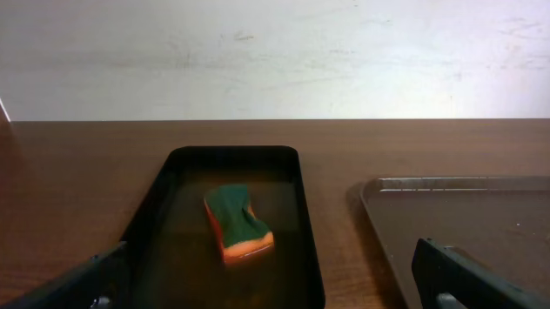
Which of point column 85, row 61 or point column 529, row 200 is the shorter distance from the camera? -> Point column 529, row 200
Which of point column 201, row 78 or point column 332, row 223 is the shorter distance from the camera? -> Point column 332, row 223
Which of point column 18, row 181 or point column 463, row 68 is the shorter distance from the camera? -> Point column 18, row 181
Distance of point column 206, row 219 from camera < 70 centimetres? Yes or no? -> Yes
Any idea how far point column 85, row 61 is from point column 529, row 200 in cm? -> About 79.0 centimetres
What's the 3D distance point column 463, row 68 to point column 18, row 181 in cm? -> About 82.8 centimetres
